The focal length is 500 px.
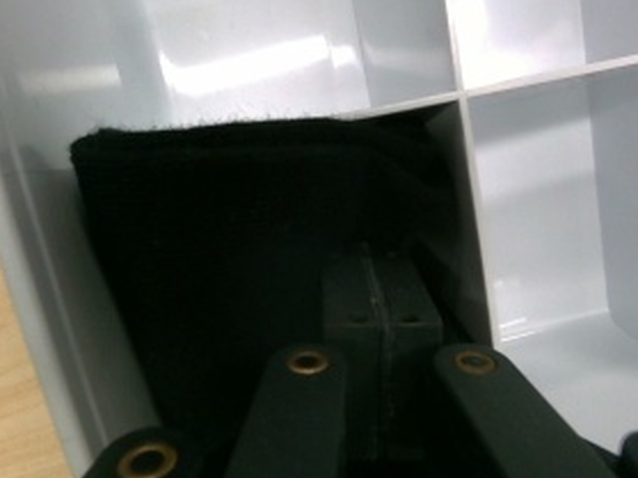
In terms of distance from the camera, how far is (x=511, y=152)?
13.7cm

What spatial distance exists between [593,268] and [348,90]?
0.089 meters

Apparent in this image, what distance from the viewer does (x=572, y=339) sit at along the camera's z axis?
14.2cm

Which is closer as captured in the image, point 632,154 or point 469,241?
point 469,241

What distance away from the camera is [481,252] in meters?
0.082

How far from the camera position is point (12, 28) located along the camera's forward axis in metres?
0.062

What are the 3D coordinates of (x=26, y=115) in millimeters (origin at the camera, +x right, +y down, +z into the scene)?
(-36, -15, 60)

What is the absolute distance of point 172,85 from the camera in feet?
0.402

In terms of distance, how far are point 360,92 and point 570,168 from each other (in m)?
0.064

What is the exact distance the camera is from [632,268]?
134 mm

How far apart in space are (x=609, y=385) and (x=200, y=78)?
0.126 meters

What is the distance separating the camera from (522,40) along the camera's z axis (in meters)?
0.133

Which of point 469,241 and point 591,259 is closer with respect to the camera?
point 469,241

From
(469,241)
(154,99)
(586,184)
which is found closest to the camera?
(469,241)

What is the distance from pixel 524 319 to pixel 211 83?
0.359ft

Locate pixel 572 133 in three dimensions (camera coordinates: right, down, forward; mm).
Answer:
(70, -29, 138)

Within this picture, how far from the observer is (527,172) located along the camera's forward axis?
0.139m
